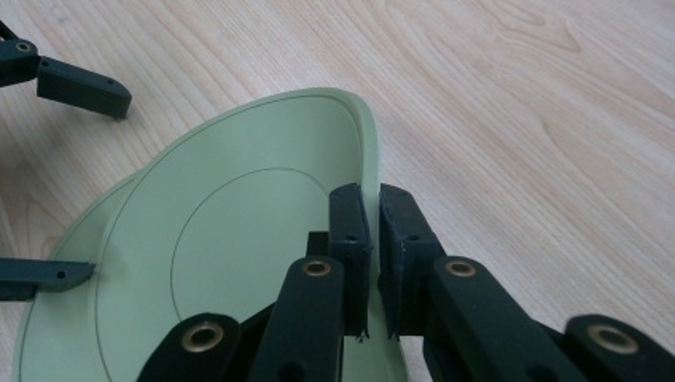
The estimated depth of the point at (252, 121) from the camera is 0.17 m.
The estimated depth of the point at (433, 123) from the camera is 0.18 m.
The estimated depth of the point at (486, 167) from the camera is 0.17 m.
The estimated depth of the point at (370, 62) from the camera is 0.20 m.
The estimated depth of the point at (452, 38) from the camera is 0.20 m.
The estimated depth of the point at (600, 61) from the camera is 0.18 m.
